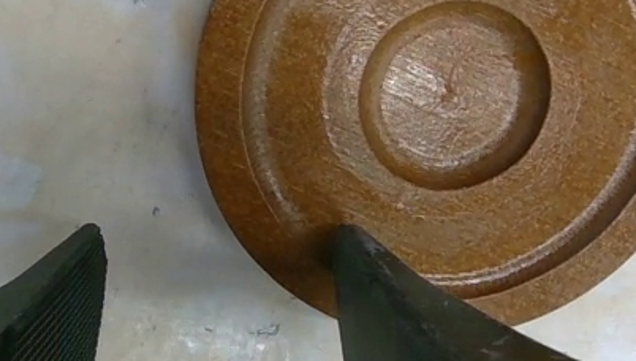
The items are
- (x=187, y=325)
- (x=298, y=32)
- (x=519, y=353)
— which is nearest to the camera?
(x=519, y=353)

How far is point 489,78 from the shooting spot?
5.97 inches

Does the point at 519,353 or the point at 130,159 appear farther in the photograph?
the point at 130,159

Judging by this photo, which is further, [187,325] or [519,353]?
[187,325]

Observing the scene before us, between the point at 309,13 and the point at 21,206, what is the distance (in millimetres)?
78

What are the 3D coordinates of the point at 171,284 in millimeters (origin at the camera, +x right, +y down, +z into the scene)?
(-35, 25, 161)

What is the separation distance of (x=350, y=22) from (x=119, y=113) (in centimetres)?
5.4

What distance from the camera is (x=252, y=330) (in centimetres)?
16.7

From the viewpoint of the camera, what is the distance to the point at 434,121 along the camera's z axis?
15.2 cm

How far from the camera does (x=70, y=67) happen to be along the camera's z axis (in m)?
0.14

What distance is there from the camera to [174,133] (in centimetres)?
15.1

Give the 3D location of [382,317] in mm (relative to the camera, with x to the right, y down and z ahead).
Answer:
(9, 21, 106)

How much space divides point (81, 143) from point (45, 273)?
0.156 feet

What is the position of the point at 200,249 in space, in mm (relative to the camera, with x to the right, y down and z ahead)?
(-28, 16, 159)

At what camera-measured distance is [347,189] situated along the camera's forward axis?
15.0 centimetres

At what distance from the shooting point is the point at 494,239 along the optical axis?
0.518 feet

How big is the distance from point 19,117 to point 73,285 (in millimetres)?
52

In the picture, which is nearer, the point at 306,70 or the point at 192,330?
the point at 306,70

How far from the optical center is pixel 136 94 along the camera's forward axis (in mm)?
148

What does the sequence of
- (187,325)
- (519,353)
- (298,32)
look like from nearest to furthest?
(519,353) → (298,32) → (187,325)

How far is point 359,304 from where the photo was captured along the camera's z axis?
12.2 centimetres

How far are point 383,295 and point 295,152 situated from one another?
49mm

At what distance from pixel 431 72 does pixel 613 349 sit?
0.09 meters
